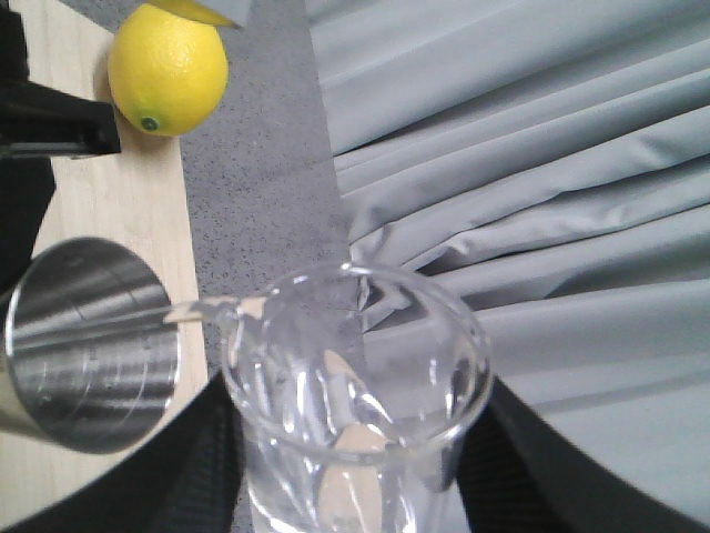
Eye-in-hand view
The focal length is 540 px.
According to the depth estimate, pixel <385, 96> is 69 centimetres from the camera.
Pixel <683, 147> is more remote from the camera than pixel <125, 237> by 24 centimetres.
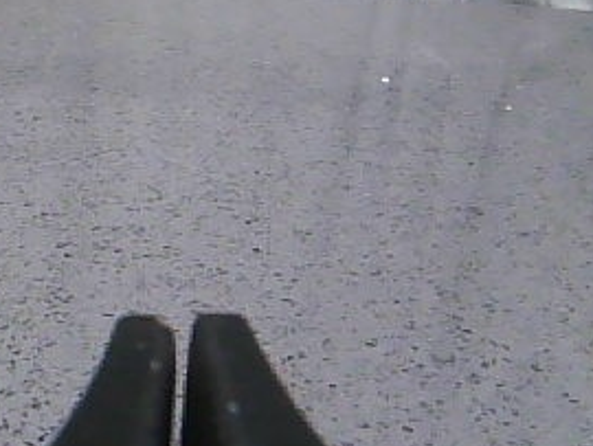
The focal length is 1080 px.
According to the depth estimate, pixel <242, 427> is 9 centimetres from the camera.
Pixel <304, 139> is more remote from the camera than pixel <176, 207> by 8 centimetres.
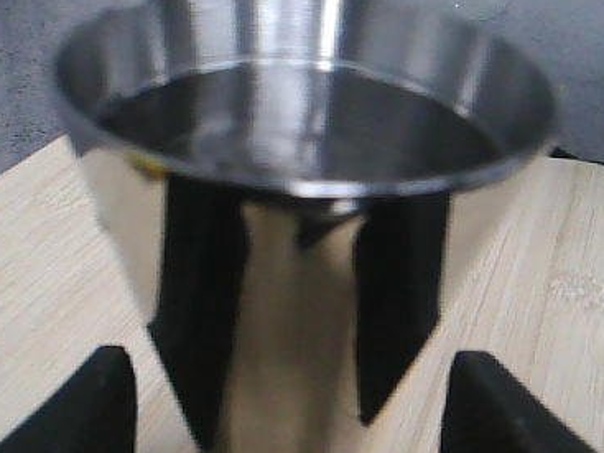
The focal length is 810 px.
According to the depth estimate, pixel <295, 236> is 6 centimetres from the camera.
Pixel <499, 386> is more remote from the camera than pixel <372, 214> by 4 centimetres.
